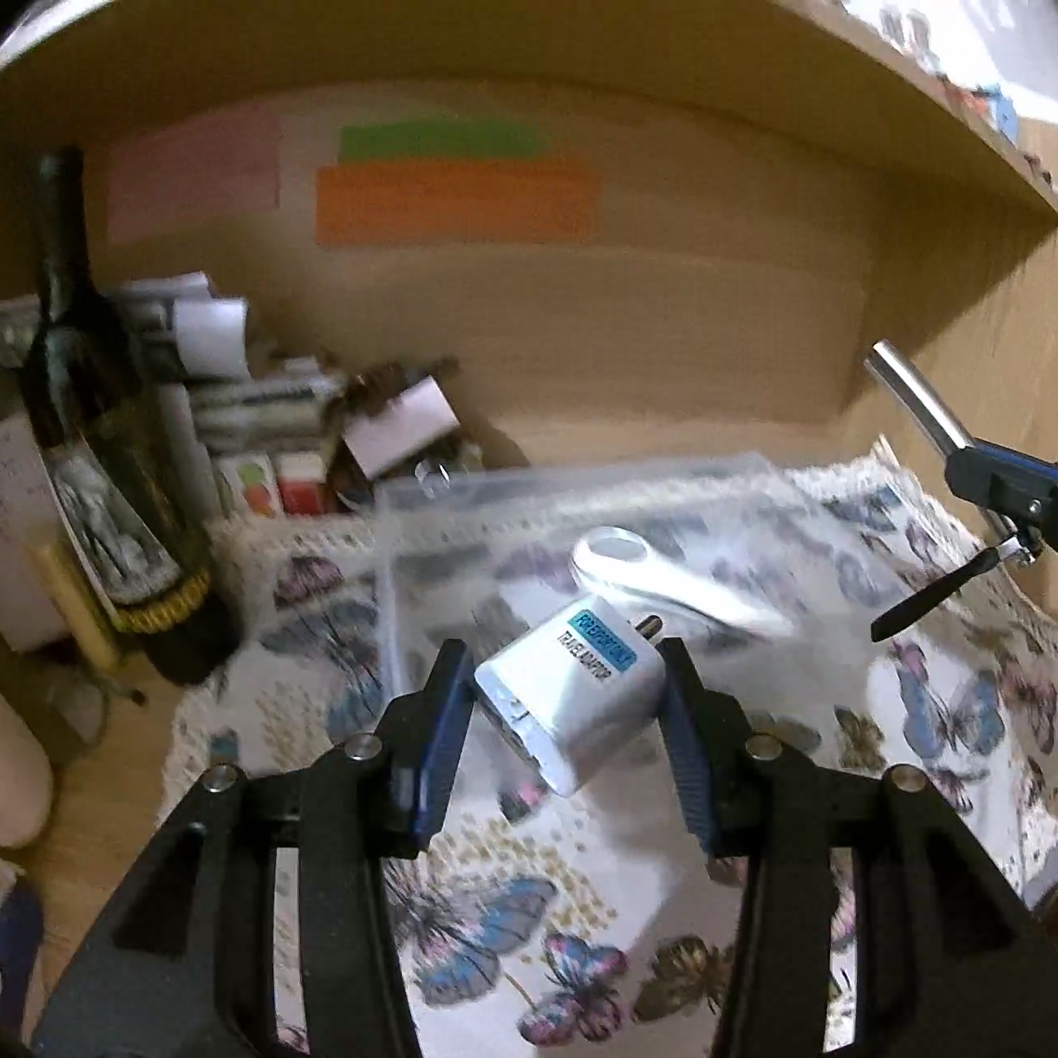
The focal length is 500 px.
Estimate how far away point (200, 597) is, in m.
0.213
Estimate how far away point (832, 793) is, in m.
0.063
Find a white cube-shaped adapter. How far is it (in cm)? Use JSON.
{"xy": [575, 684], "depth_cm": 9.4}
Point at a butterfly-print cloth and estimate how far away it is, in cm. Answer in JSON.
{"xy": [548, 920], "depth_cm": 15.2}
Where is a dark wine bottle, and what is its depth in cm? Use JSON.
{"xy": [146, 560], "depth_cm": 17.7}
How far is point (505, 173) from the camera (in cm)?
29.0
